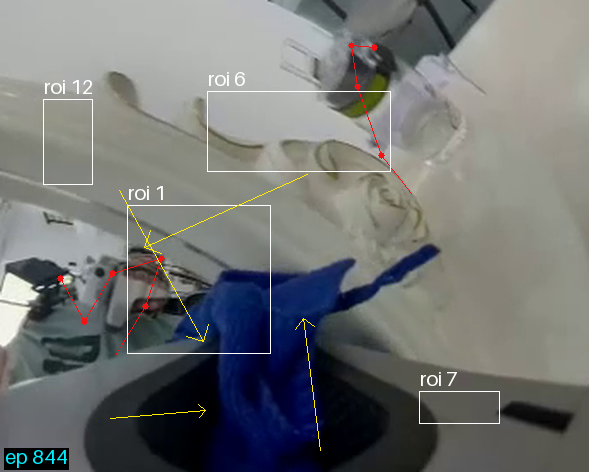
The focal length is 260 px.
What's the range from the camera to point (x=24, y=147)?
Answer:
Roughly 7.4 cm from the viewpoint.
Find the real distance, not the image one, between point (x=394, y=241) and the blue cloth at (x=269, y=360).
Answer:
Somewhere around 14.0 cm.
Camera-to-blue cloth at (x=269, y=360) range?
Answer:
Somewhere near 8.8 cm.
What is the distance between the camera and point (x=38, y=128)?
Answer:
Around 7.3 cm.
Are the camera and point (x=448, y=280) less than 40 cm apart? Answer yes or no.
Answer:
yes
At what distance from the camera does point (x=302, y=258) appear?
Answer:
Depth: 13.4 cm.
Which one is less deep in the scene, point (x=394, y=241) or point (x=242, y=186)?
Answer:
Looks like point (x=242, y=186).
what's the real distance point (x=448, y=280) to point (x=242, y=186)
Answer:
Roughly 21.1 cm.
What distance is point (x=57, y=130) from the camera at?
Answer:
Its depth is about 7.9 cm.
